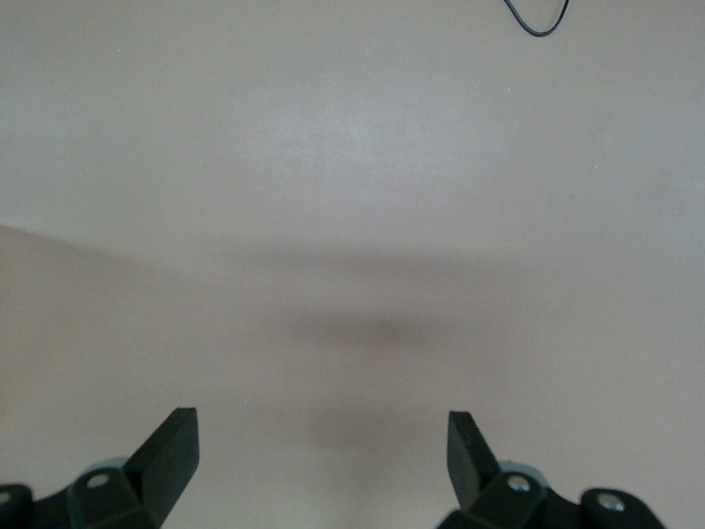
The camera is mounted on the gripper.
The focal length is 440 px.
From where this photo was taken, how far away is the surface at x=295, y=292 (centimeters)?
57.9 cm
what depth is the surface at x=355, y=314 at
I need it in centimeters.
58.5 cm
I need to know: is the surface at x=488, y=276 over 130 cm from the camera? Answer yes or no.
No
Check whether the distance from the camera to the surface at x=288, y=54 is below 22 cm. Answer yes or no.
No
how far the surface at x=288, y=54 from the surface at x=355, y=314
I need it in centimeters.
33.4 cm
